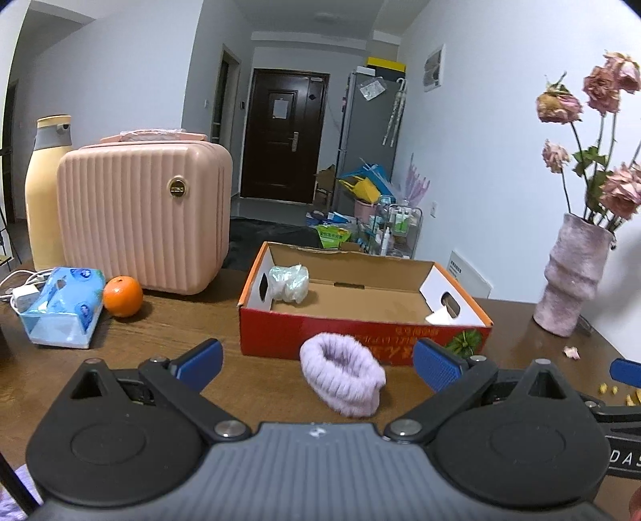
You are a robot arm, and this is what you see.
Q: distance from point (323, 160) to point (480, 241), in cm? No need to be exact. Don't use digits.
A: three hundred sixty-seven centimetres
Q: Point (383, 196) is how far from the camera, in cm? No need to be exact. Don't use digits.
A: two hundred twenty-five centimetres
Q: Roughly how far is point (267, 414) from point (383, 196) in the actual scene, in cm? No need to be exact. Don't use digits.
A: two hundred seventeen centimetres
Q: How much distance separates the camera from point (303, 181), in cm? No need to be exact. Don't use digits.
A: four hundred sixty-one centimetres
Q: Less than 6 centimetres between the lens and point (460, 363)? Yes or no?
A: no
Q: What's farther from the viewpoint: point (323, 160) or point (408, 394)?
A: point (323, 160)
